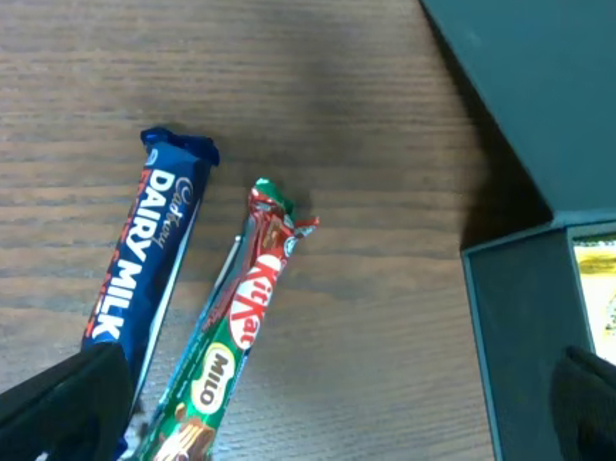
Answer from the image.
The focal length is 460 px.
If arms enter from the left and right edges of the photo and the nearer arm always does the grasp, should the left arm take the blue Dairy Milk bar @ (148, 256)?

Yes.

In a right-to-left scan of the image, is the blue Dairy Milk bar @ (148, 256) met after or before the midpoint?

After.

